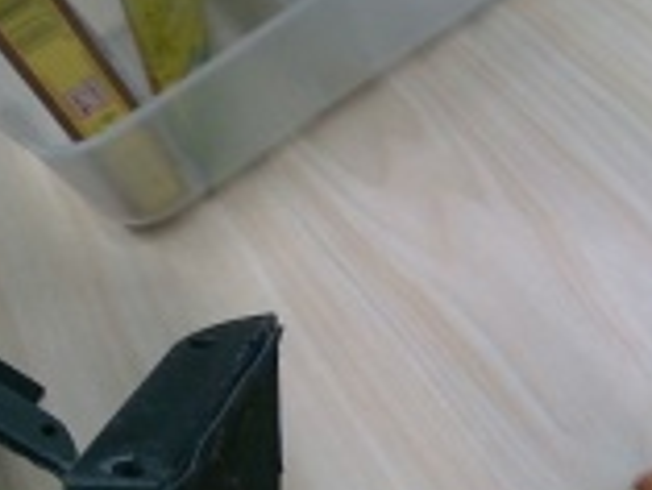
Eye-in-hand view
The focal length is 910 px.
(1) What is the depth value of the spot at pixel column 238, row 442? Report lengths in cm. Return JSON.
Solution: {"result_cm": 8.3}
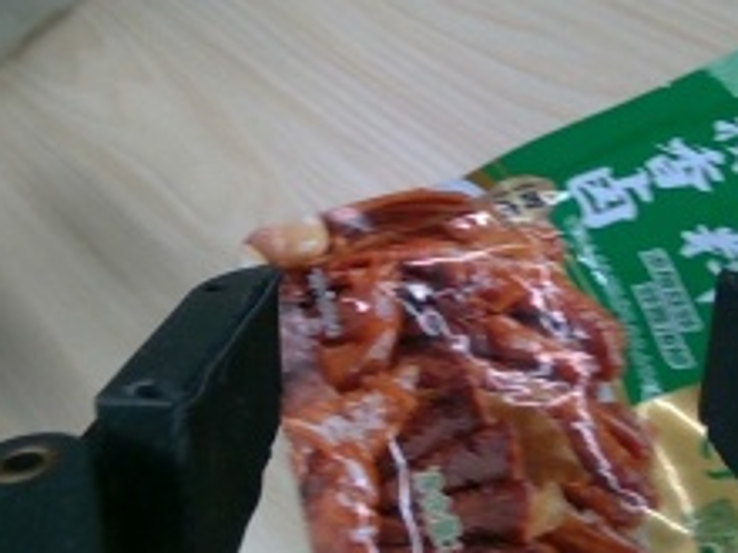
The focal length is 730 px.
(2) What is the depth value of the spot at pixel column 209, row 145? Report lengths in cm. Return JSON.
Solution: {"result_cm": 29.0}
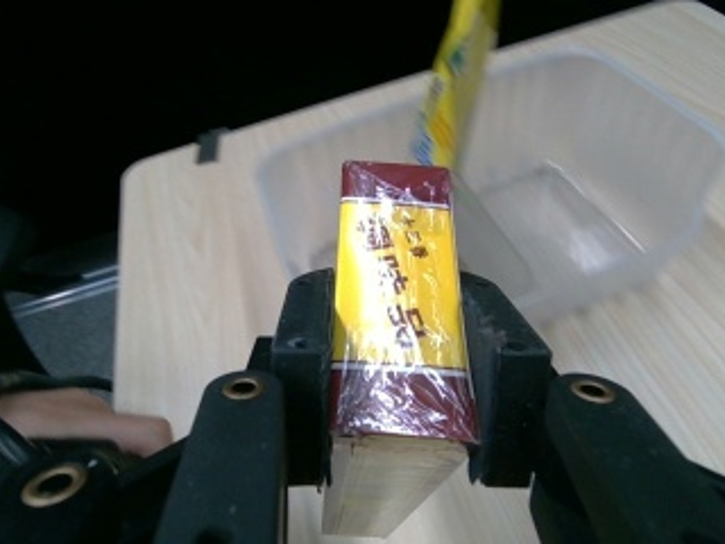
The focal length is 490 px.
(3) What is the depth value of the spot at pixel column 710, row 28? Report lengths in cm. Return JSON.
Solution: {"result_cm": 48.1}
